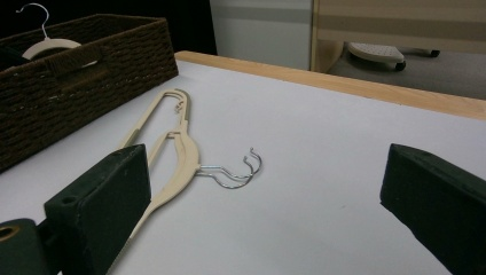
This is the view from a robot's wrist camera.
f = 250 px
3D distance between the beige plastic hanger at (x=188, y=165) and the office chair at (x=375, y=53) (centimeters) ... 177.2
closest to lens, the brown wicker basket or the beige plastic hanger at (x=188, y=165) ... beige plastic hanger
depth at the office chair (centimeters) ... 167.8
